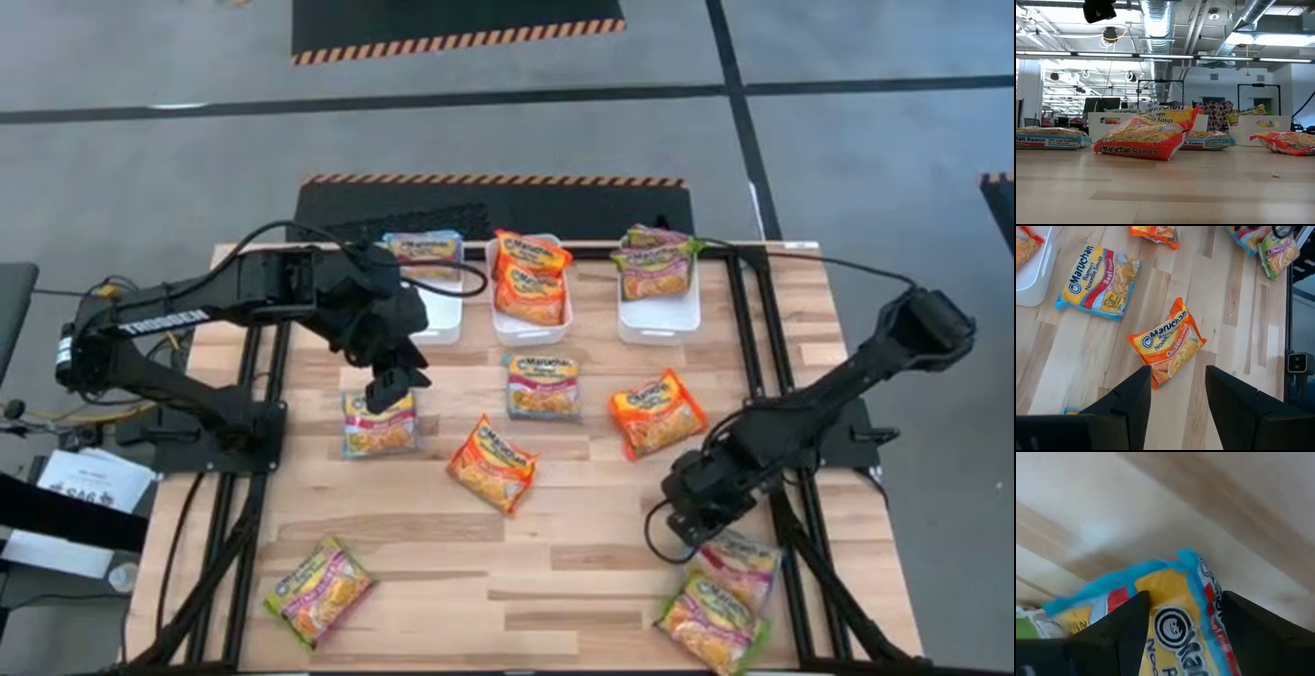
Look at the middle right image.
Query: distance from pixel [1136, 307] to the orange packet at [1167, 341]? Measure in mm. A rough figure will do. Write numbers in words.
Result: One hundred four millimetres
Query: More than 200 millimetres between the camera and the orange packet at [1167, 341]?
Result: Yes
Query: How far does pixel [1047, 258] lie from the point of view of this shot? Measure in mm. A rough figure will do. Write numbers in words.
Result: Three hundred four millimetres
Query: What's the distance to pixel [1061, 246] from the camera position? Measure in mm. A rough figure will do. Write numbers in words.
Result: Three hundred seventy-four millimetres
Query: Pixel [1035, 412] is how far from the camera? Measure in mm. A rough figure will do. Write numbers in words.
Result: Three hundred millimetres
